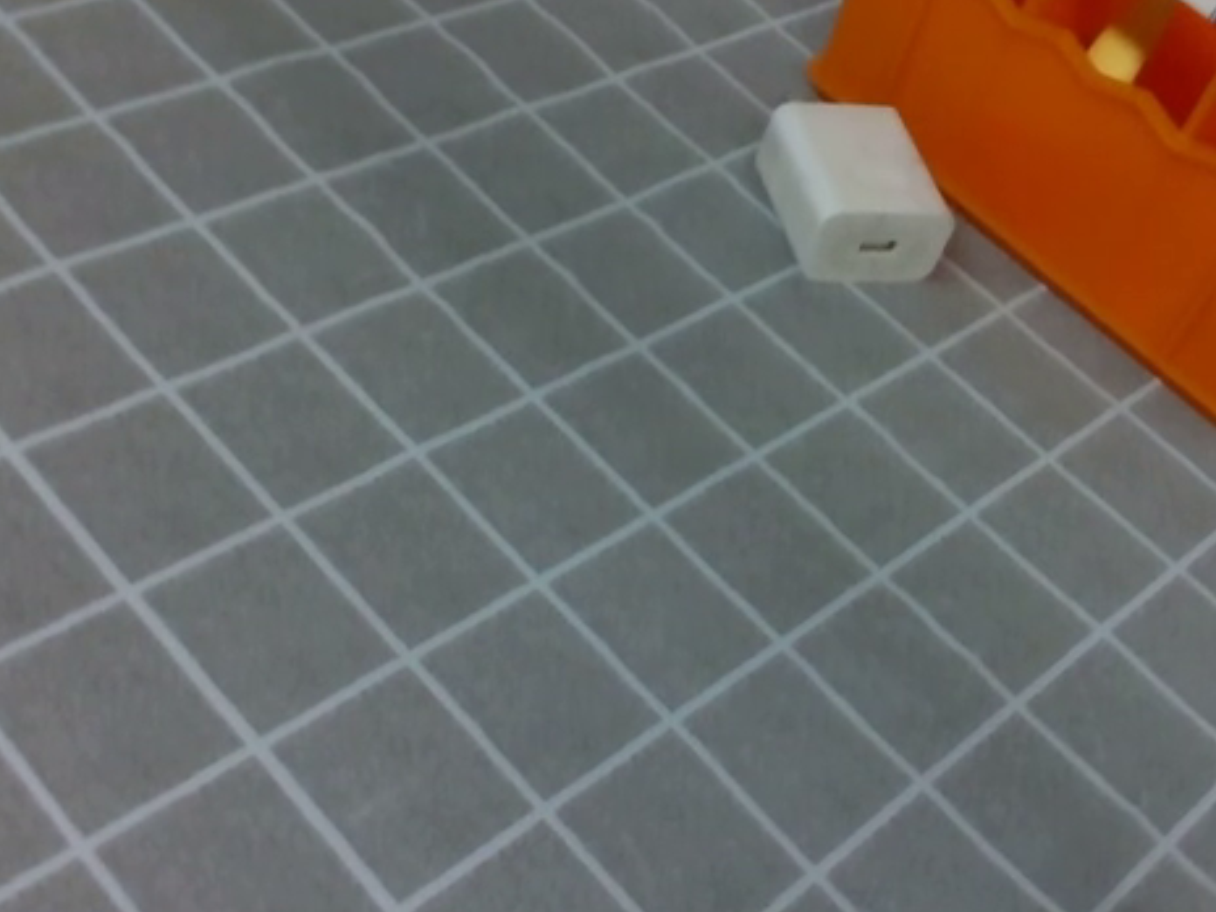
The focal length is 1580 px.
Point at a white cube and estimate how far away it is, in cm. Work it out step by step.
Position in the image: (866, 216)
Edges: (815, 105), (894, 279)
Size in pixels = √((894 − 815)² + (279 − 105)²) = 191 px
Real size ≈ 6.1 cm
Distance from the camera = focal length × real size ÷ size in pixels = 1580 × 6.1 ÷ 191 = 50.5 cm
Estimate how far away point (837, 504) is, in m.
0.432
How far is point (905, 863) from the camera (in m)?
0.365
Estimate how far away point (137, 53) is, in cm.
47.3
